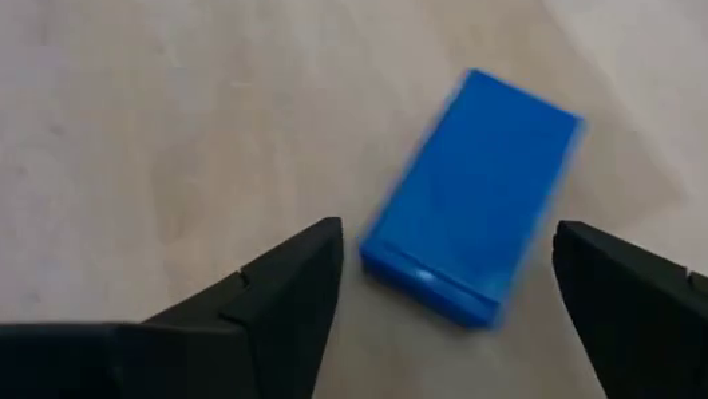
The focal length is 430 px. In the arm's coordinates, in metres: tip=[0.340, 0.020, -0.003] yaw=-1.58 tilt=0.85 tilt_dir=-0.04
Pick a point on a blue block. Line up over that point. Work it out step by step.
Blue block: at (475, 190)
Where the gripper would land: (445, 233)
Offset right in the picture ≈ 0.006 m
Offset up in the picture ≈ 0.007 m
Picture right, in the arm's axes = (cos(yaw), sin(yaw)) = (cos(-1.58), sin(-1.58)) = (-0.009, -1.000)
Picture up, in the arm's axes = (-sin(yaw), cos(yaw)) = (1.000, -0.009)
Move = offset right × picture right + offset up × picture up = 0.006 × (-0.009, -1.000) + 0.007 × (1.000, -0.009) = (0.007, -0.006) m
Goal = tip + move = (0.340, 0.020) + (0.007, -0.006) = (0.347, 0.014) m
Distance to move = √(0.007² + (-0.006)²) = 0.009 m
Lined up before the move (within 0.02 m)? 0.009 < 0.02, so yes
